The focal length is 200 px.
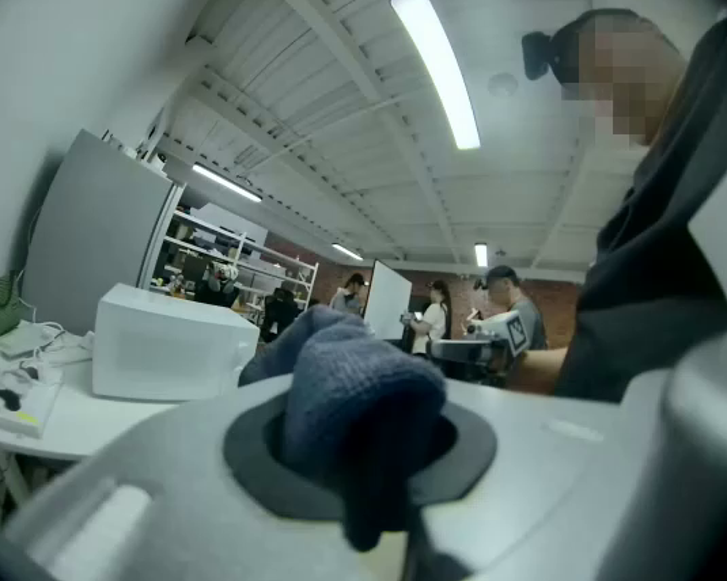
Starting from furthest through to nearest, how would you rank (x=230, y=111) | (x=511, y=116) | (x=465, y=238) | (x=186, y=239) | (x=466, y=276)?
1. (x=466, y=276)
2. (x=465, y=238)
3. (x=186, y=239)
4. (x=230, y=111)
5. (x=511, y=116)

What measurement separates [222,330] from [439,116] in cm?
215.9

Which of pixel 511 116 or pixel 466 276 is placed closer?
pixel 511 116

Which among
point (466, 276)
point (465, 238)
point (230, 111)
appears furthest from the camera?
point (466, 276)

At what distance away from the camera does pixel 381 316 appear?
7.841 feet

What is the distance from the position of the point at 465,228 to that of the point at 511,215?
2.857ft

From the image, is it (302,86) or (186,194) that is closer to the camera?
(302,86)

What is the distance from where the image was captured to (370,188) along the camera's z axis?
9.112 feet

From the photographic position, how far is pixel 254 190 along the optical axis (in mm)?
3295

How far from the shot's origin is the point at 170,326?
0.387 meters

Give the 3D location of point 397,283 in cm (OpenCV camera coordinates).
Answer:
(44.2, -9.4, 264.7)

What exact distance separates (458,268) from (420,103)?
12.737 feet

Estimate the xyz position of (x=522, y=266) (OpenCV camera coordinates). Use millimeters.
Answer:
(3441, -435, 3853)

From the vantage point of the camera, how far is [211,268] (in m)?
1.863

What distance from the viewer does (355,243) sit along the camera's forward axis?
5.127 meters

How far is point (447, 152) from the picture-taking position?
1798 mm

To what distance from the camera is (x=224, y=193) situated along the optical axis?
302.4 centimetres

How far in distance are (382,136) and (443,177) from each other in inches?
35.83

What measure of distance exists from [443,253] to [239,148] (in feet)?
14.864

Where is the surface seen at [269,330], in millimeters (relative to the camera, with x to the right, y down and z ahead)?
(-1341, 603, 2765)

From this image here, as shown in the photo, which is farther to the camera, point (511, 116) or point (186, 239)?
point (186, 239)

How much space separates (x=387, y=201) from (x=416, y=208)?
47.2 cm

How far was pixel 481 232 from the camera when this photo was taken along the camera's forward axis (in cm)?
330.5
